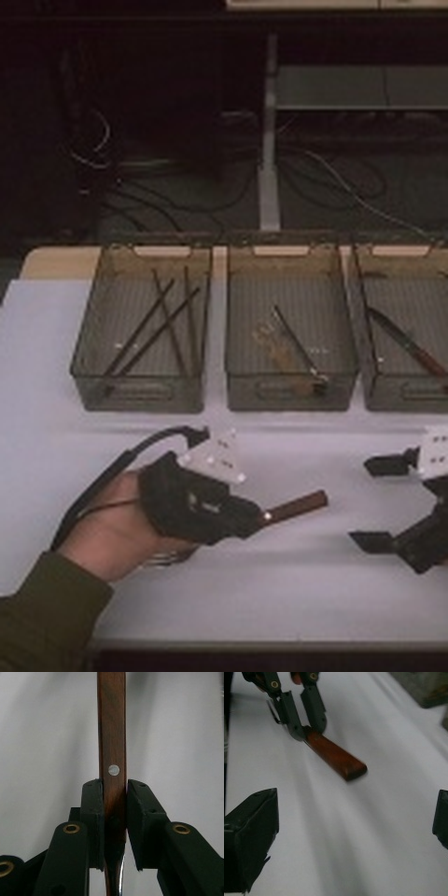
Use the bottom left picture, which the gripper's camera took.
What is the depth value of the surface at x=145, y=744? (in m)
0.188 m

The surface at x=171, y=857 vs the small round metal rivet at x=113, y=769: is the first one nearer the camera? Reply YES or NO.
YES

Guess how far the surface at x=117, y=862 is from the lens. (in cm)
8.9 cm

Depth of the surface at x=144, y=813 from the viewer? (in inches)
2.8 in

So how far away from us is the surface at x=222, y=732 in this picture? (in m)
0.205 m

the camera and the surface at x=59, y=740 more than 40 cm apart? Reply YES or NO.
NO

